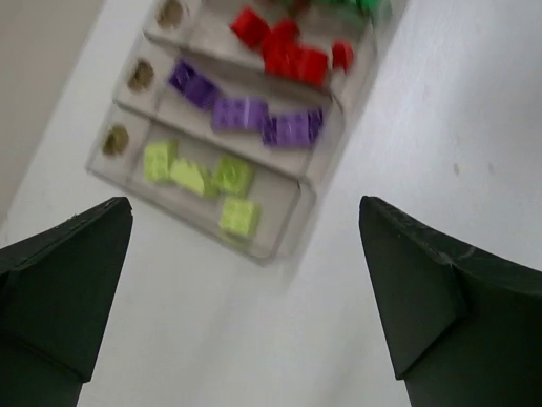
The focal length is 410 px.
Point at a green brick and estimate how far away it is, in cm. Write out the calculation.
Location: (240, 217)
Edges: (221, 212), (258, 222)
Span in pixels = sqrt((258 - 221)**2 + (222 - 212)**2) = 38 px
Real span ~ 3.8 cm
Depth = focal length * real span / span in pixels = 410 * 3.8 / 38 = 41.0 cm
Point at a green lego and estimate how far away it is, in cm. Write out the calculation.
Location: (232, 176)
Edges: (217, 169), (250, 182)
Span in pixels = sqrt((250 - 217)**2 + (182 - 169)**2) = 35 px
Real span ~ 3.7 cm
Depth = focal length * real span / span in pixels = 410 * 3.7 / 35 = 43.3 cm
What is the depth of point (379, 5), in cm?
36.8
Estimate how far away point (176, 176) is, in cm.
42.5
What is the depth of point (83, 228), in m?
0.112
